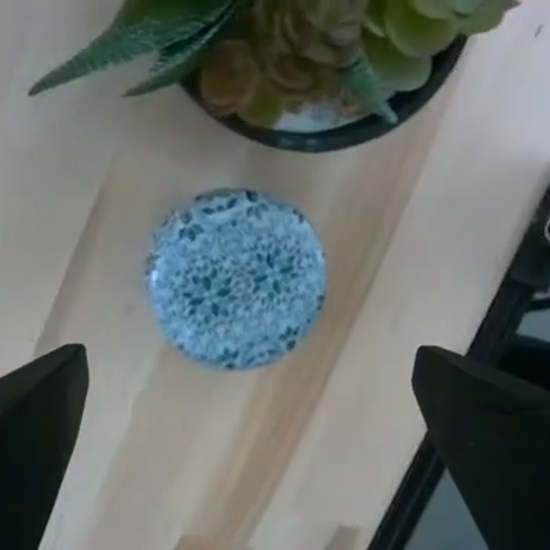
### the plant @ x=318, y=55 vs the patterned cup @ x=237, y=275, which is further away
The farther one is the patterned cup.

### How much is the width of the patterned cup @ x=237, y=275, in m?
Probably around 0.060 metres.

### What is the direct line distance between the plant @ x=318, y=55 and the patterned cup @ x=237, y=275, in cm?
Somewhere around 7.0 centimetres.

